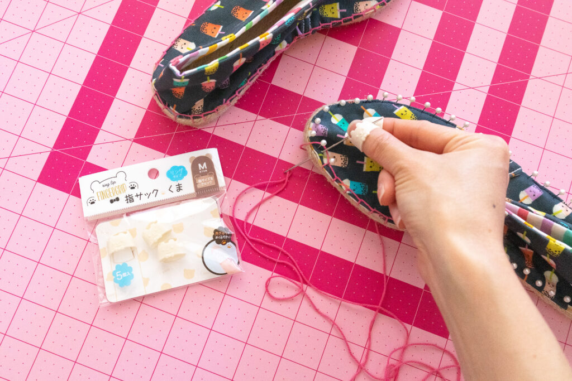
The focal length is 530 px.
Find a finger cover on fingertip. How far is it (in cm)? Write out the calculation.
Position in the image: (364, 131)
Endpoints: (352, 143), (382, 117)
Size in the image = √((382 − 352)² + (143 − 117)²) = 40 px
Real size ≈ 2.7 cm
Distance = focal length × real size ÷ size in the image = 530 × 2.7 ÷ 40 = 35.8 cm
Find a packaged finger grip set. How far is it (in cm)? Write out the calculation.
Position in the image: (158, 225)
Endpoints: (94, 258), (223, 197)
Size in the image = √((223 − 94)² + (258 − 197)²) = 143 px
Real size ≈ 10.8 cm
Distance = focal length × real size ÷ size in the image = 530 × 10.8 ÷ 143 = 40.0 cm
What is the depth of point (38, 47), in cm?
41.9
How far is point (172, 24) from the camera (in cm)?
42.4
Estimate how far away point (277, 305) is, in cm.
40.1
